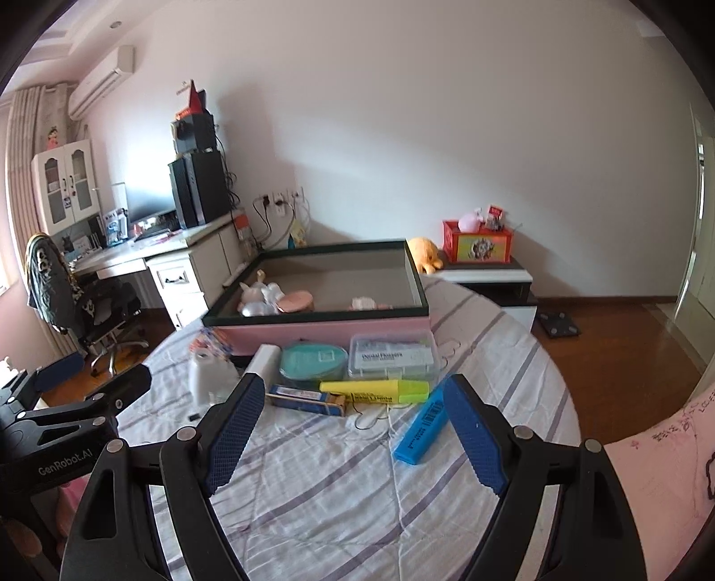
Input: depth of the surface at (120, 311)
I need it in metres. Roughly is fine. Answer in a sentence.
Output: The distance from the camera to the surface at (120, 311) is 1.31 m.
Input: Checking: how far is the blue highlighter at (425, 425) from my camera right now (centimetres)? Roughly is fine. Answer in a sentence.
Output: Looking through the camera, the blue highlighter at (425, 425) is about 21 cm away.
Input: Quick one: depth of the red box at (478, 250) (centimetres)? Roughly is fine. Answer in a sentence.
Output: Along the camera's viewing axis, the red box at (478, 250) is 121 cm out.
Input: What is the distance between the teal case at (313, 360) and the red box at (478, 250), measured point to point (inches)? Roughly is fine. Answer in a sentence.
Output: The real-world distance between the teal case at (313, 360) and the red box at (478, 250) is approximately 46 in.
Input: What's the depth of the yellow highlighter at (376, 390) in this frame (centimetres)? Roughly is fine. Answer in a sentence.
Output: The range from the camera to the yellow highlighter at (376, 390) is 24 cm.
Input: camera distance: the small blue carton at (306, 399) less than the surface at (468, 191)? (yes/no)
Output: yes
